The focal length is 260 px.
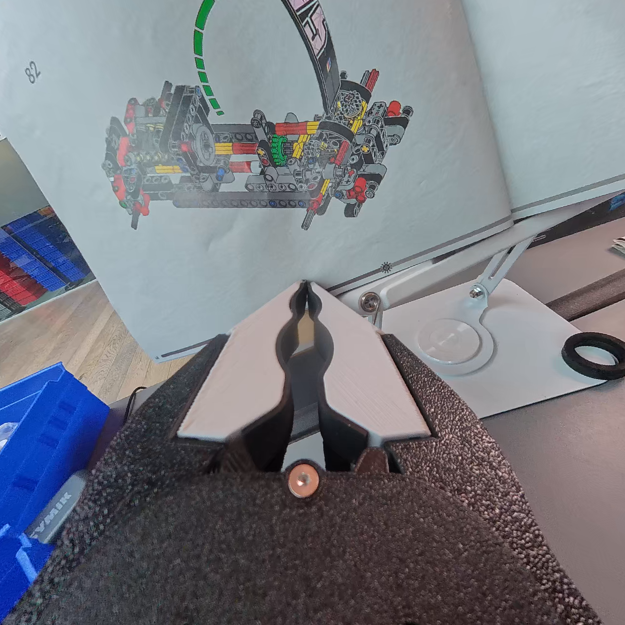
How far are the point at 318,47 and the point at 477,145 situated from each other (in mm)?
88

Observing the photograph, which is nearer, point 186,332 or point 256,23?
point 256,23

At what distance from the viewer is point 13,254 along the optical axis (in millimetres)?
3284

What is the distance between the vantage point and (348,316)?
4.20 inches

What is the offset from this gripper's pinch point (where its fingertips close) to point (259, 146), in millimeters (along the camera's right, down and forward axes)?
(-26, -66, -25)

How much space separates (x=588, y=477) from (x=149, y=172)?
1.108 feet

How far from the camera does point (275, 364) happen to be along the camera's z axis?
0.084 m

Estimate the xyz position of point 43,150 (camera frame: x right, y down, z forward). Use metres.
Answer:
(-0.133, -0.080, 0.130)

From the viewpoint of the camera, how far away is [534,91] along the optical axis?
0.128 metres

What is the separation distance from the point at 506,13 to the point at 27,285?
5.231m

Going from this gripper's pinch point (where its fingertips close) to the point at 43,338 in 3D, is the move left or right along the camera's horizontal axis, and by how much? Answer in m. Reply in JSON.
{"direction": "left", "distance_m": 2.697}

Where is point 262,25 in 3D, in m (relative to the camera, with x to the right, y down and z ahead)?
(-0.022, -0.124, 0.113)

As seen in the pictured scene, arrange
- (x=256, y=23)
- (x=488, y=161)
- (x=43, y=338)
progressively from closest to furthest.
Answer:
(x=256, y=23), (x=488, y=161), (x=43, y=338)

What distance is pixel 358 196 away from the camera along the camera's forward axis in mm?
135

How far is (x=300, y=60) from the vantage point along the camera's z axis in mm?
117

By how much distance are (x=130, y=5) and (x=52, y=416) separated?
16.13 inches

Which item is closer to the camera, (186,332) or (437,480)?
(437,480)

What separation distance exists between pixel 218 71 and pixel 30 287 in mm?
5138

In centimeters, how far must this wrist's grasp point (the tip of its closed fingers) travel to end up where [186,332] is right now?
7.9

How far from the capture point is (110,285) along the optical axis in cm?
14.8

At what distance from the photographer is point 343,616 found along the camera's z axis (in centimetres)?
3.7

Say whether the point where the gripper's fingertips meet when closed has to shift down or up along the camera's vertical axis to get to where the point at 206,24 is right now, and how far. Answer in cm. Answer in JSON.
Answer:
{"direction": "up", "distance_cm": 10.9}

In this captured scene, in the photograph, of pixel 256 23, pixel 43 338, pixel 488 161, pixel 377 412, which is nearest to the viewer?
pixel 377 412

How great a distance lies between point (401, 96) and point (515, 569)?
0.163m

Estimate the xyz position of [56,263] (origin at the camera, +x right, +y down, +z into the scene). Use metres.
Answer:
(-3.429, -0.661, 3.516)

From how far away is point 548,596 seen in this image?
0.040 metres
